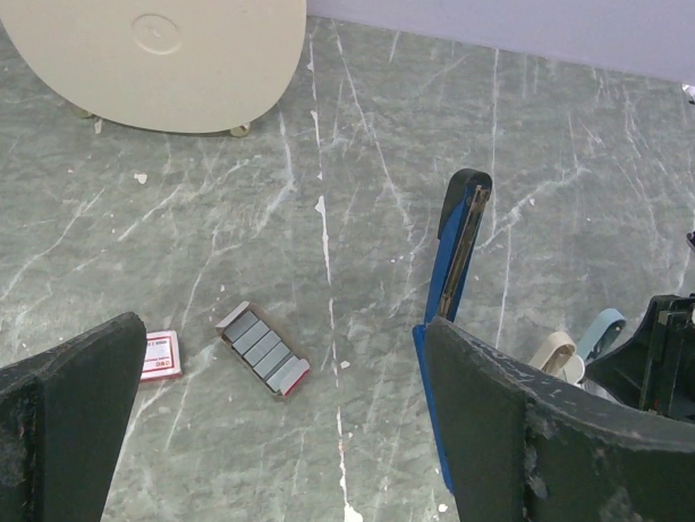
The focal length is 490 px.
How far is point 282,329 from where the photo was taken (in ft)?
1.415

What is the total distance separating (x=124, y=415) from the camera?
12.5 cm

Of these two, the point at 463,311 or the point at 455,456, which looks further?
the point at 463,311

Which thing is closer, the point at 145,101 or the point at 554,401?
the point at 554,401

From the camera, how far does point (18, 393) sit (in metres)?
0.080

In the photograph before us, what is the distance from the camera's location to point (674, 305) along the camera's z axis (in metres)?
0.383

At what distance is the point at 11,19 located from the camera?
1.117ft

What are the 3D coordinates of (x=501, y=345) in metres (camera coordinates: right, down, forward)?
(0.152, 0.084, 0.500)

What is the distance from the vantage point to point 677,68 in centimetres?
79.6

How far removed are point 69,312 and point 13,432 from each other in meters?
0.352

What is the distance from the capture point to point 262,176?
19.59 inches

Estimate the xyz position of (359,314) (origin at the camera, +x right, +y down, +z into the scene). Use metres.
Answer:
(0.011, 0.051, 0.465)

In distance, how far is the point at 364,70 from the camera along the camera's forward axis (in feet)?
2.003

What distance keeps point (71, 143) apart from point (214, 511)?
0.354 m

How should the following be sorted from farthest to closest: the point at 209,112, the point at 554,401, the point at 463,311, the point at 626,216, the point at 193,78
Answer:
the point at 626,216, the point at 463,311, the point at 209,112, the point at 193,78, the point at 554,401

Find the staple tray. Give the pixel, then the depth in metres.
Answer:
[265, 351], 0.414 metres

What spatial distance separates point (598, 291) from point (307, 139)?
0.365 metres

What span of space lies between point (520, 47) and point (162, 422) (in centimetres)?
67.9
